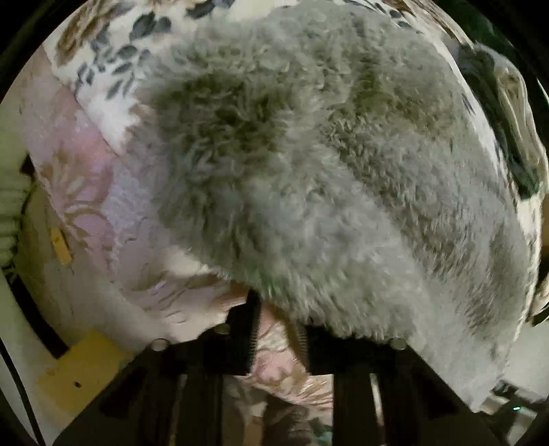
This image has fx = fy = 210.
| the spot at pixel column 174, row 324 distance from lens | 14 centimetres |
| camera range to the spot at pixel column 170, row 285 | 13 centimetres |
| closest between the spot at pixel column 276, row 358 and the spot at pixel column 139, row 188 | the spot at pixel column 139, row 188 |
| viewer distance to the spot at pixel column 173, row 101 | 11 centimetres |
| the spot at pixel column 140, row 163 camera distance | 12 centimetres |
